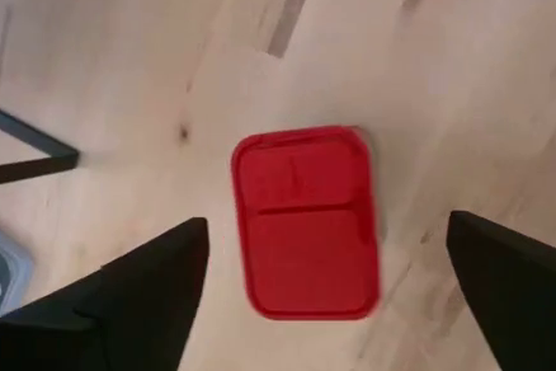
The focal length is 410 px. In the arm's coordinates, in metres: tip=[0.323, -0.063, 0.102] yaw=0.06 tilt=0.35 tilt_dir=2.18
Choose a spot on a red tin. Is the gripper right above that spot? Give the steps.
Red tin: at (305, 222)
Spot straight below the gripper: (334, 218)
Offset right in the picture ≈ -0.010 m
Offset up in the picture ≈ -0.001 m
Picture right, in the arm's axes = (cos(yaw), sin(yaw)) = (cos(0.06), sin(0.06)) = (0.998, 0.060)
Picture up, in the arm's axes = (-sin(yaw), cos(yaw)) = (-0.060, 0.998)
Move = offset right * picture right + offset up * picture up = -0.010 * (0.998, 0.060) + (-0.001) * (-0.060, 0.998) = (-0.010, -0.002) m
New position = tip + move = (0.323, -0.063) + (-0.010, -0.002) = (0.313, -0.065) m
Length of the move = sqrt((-0.010)^2 + (-0.002)^2) = 0.010 m
Lined up (within 0.02 m)? 0.010 < 0.02, so yes
